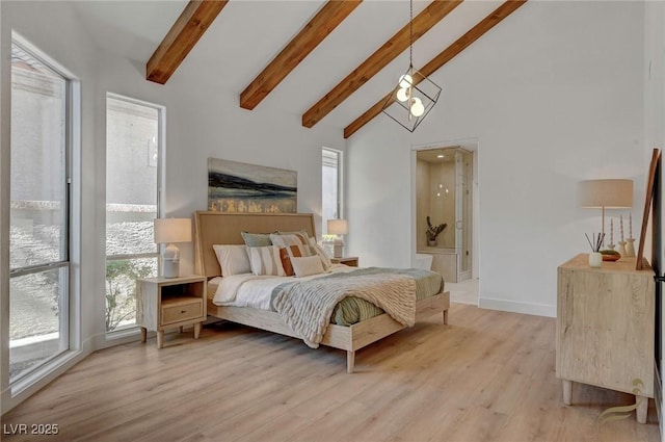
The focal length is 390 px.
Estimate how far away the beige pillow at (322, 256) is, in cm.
471.5
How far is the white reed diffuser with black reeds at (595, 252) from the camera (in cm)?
250.2
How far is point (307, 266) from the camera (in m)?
4.223
